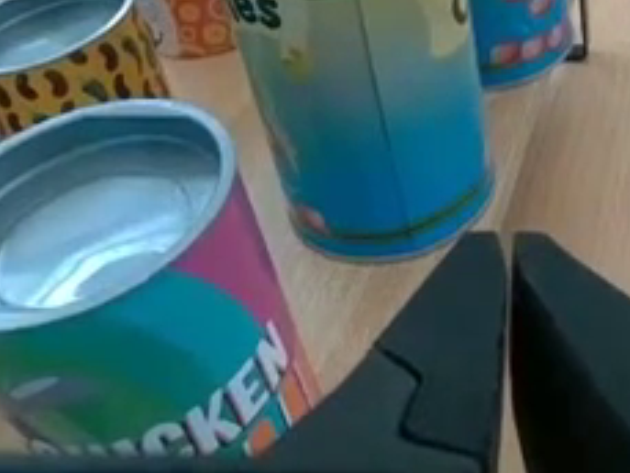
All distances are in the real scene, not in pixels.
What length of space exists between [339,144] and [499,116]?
0.299 feet

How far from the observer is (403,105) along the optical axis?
23.7 cm

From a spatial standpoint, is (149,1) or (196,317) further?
(149,1)

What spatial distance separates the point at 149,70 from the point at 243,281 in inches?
5.93

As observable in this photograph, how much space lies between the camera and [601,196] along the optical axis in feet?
1.07

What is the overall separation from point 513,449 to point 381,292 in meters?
0.06

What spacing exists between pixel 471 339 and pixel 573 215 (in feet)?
0.85

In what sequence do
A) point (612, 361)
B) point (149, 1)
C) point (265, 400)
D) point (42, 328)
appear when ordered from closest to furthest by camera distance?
point (612, 361), point (42, 328), point (265, 400), point (149, 1)

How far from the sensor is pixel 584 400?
7.5 cm

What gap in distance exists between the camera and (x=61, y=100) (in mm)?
298

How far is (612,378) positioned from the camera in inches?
2.75

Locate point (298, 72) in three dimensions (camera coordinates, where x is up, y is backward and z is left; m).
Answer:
(0.043, -0.229, 0.004)

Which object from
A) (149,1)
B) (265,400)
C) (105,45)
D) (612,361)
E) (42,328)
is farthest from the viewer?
(149,1)

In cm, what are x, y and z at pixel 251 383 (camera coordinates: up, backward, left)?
(-3.0, -19.4, 1.2)

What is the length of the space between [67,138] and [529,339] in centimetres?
13.8

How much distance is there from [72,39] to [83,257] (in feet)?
0.50

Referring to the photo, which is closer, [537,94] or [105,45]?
[105,45]

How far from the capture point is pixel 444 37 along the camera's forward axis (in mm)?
235

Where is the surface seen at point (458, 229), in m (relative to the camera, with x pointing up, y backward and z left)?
(0.002, -0.274, -0.045)

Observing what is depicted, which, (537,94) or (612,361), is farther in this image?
(537,94)

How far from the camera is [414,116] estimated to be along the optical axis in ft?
0.79

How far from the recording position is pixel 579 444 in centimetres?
7.7

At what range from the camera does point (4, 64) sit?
30.4cm
